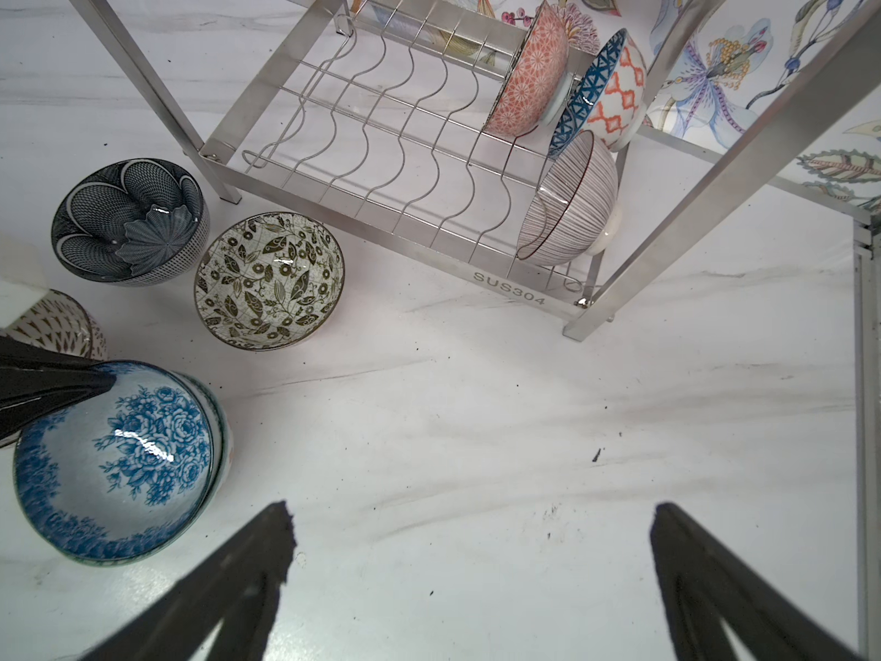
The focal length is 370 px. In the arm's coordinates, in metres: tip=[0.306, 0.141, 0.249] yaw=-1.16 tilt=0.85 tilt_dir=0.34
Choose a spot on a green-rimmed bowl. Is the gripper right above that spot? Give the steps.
Green-rimmed bowl: pixel (222, 427)
Where the gripper would land: (442, 487)
Offset right in the image ≈ -0.159 m
Offset up in the image ≈ 0.040 m
Image right, in the arm's axes = (cos(yaw), sin(yaw)) = (cos(-1.16), sin(-1.16)) = (0.399, -0.917)
Image up, in the arm's axes = (-sin(yaw), cos(yaw)) = (0.917, 0.399)
Move = offset right * image right + offset up * image up = -0.159 * (0.399, -0.917) + 0.040 * (0.917, 0.399) = (-0.027, 0.162) m
New position = tip + move = (0.306, 0.141) + (-0.027, 0.162) = (0.279, 0.303) m
Distance to move = sqrt((-0.027)^2 + 0.162^2) = 0.164 m
Lined up (within 0.02 m)? 0.164 >= 0.02, so no
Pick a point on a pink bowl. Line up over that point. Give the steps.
Pink bowl: pixel (528, 74)
Where the gripper would land: (442, 487)
Offset right in the image ≈ 0.065 m
Offset up in the image ≈ 0.315 m
Image right, in the arm's axes = (cos(yaw), sin(yaw)) = (cos(-1.16), sin(-1.16)) = (0.399, -0.917)
Image up, in the arm's axes = (-sin(yaw), cos(yaw)) = (0.917, 0.399)
Move = offset right * image right + offset up * image up = 0.065 * (0.399, -0.917) + 0.315 * (0.917, 0.399) = (0.315, 0.066) m
New position = tip + move = (0.306, 0.141) + (0.315, 0.066) = (0.621, 0.207) m
Distance to move = sqrt(0.315^2 + 0.066^2) = 0.322 m
Lined up already (within 0.02 m)? 0.322 >= 0.02, so no
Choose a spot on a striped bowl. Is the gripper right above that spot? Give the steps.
Striped bowl: pixel (575, 200)
Where the gripper would land: (442, 487)
Offset right in the image ≈ 0.088 m
Offset up in the image ≈ 0.183 m
Image right, in the arm's axes = (cos(yaw), sin(yaw)) = (cos(-1.16), sin(-1.16)) = (0.399, -0.917)
Image up, in the arm's axes = (-sin(yaw), cos(yaw)) = (0.917, 0.399)
Move = offset right * image right + offset up * image up = 0.088 * (0.399, -0.917) + 0.183 * (0.917, 0.399) = (0.203, -0.008) m
New position = tip + move = (0.306, 0.141) + (0.203, -0.008) = (0.509, 0.133) m
Distance to move = sqrt(0.203^2 + (-0.008)^2) = 0.203 m
Lined up (within 0.02 m)? 0.203 >= 0.02, so no
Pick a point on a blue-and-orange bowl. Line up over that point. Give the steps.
Blue-and-orange bowl: pixel (612, 91)
Where the gripper would land: (442, 487)
Offset right in the image ≈ 0.133 m
Offset up in the image ≈ 0.291 m
Image right, in the arm's axes = (cos(yaw), sin(yaw)) = (cos(-1.16), sin(-1.16)) = (0.399, -0.917)
Image up, in the arm's axes = (-sin(yaw), cos(yaw)) = (0.917, 0.399)
Move = offset right * image right + offset up * image up = 0.133 * (0.399, -0.917) + 0.291 * (0.917, 0.399) = (0.320, -0.006) m
New position = tip + move = (0.306, 0.141) + (0.320, -0.006) = (0.626, 0.135) m
Distance to move = sqrt(0.320^2 + (-0.006)^2) = 0.320 m
Lined up already (within 0.02 m)? 0.320 >= 0.02, so no
